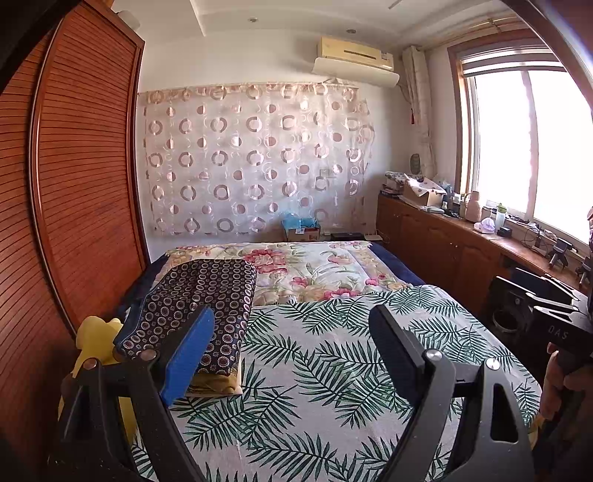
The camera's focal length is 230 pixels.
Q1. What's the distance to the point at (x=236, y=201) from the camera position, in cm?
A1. 195.2 centimetres

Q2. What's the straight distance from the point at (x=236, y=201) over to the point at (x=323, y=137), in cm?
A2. 96.3 centimetres

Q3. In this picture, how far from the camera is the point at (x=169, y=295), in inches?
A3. 12.7 inches

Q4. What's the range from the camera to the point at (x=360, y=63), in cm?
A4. 143.1 centimetres

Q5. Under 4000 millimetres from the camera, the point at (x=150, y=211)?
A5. yes

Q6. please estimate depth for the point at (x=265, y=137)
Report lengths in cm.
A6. 178.6 centimetres

